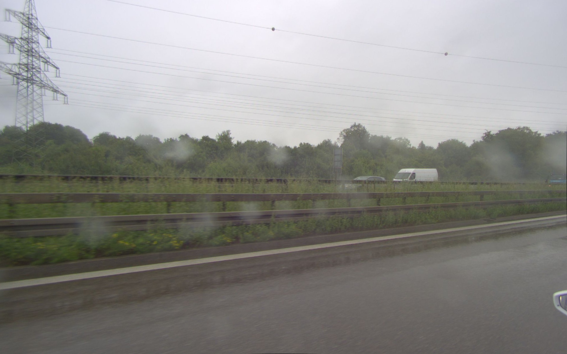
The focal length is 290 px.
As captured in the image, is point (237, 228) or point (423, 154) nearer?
point (237, 228)

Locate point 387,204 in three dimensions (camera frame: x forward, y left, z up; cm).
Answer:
(944, -331, -80)

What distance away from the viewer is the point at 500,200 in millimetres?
13172

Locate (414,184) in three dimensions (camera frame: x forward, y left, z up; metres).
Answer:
(12.56, -5.57, -0.24)

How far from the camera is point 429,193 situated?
11.0m

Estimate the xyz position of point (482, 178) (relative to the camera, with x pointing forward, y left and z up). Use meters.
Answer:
(16.58, -11.23, 0.03)

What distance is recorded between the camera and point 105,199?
5.72 meters

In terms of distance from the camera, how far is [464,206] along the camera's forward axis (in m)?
11.7

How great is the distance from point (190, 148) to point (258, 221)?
185 feet

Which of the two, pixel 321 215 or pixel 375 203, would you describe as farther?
pixel 375 203

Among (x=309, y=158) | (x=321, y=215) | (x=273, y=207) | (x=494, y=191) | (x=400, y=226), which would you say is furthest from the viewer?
(x=309, y=158)

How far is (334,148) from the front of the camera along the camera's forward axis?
118 feet

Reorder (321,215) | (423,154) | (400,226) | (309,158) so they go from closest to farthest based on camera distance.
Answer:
(321,215) → (400,226) → (309,158) → (423,154)

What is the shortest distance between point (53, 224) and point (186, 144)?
5693cm

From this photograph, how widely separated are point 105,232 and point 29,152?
75433 mm

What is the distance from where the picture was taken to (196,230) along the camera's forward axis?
6.27 meters

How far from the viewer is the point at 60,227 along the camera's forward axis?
5140 mm

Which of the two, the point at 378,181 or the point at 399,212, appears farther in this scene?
the point at 378,181

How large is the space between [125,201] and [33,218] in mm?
1434

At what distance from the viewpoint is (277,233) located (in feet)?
23.0

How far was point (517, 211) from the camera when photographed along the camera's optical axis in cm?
1399

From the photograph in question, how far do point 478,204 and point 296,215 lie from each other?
29.1 ft

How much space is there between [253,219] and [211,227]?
1011 mm
